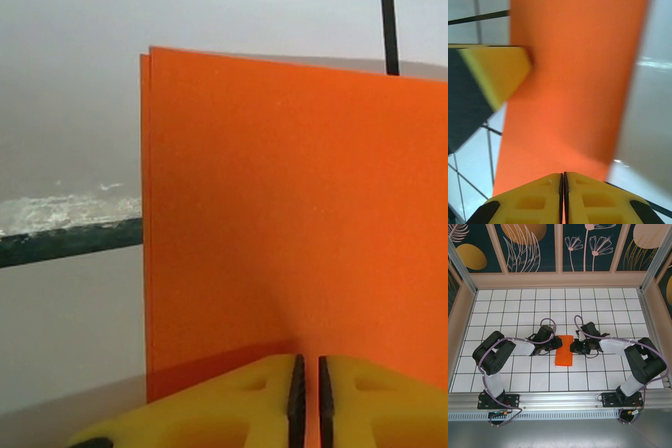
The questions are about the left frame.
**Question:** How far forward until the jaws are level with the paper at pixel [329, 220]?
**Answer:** 20 millimetres

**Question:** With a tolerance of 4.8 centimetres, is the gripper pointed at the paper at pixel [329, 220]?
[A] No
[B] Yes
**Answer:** [B] Yes

